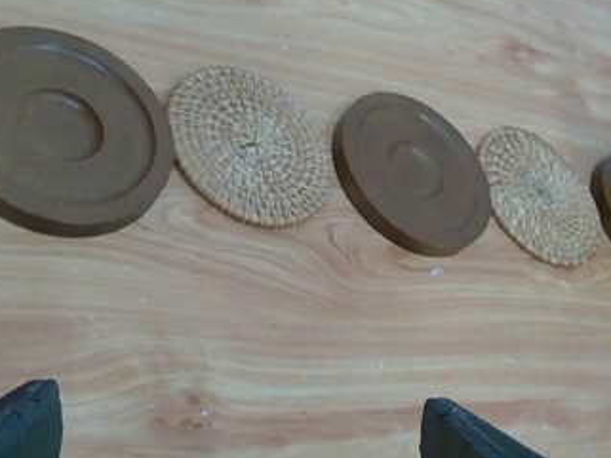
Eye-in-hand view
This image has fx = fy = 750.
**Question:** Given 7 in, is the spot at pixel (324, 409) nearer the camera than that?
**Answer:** No.

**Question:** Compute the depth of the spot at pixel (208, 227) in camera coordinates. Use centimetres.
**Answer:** The camera is 36.6 cm from the spot at pixel (208, 227).

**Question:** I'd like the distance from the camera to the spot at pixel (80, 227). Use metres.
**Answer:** That's 0.320 m.

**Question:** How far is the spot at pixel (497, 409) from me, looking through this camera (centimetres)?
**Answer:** I'd say 40.6 cm.

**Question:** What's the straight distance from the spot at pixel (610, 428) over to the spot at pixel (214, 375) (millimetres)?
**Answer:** My estimate is 257 mm.

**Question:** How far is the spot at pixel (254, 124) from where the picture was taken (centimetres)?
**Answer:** Maybe 41.0 cm.

